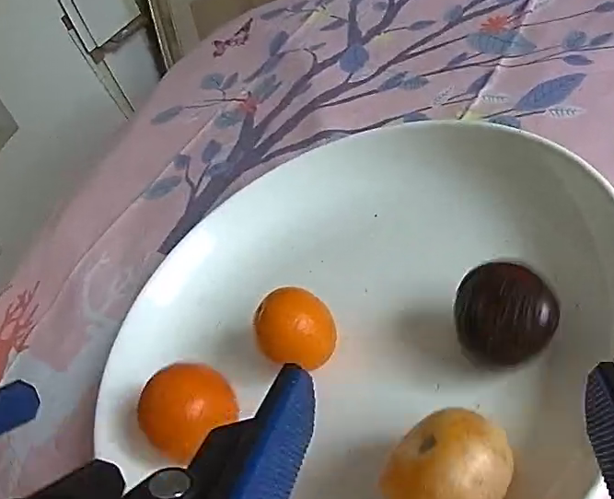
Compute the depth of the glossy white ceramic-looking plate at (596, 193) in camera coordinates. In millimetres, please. Approximately 206 millimetres
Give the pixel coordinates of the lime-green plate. No lime-green plate in this image
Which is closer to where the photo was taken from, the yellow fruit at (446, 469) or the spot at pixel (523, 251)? The yellow fruit at (446, 469)
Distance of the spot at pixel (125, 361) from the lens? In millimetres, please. Approximately 284 millimetres
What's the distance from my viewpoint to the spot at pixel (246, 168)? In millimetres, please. Approximately 421 millimetres
